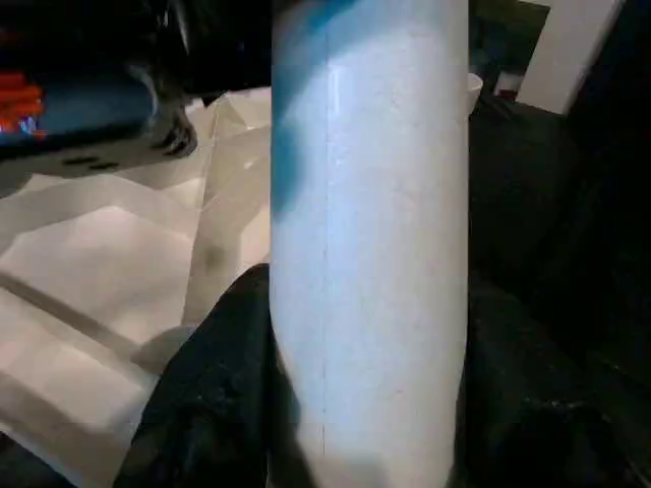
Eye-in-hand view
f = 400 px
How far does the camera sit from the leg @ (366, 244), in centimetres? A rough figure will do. 7
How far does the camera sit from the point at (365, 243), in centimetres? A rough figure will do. 7
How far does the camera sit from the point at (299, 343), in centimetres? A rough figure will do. 8
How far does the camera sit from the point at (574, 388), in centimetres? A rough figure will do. 6
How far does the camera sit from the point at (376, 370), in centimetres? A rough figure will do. 7
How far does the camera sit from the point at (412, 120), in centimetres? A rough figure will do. 7
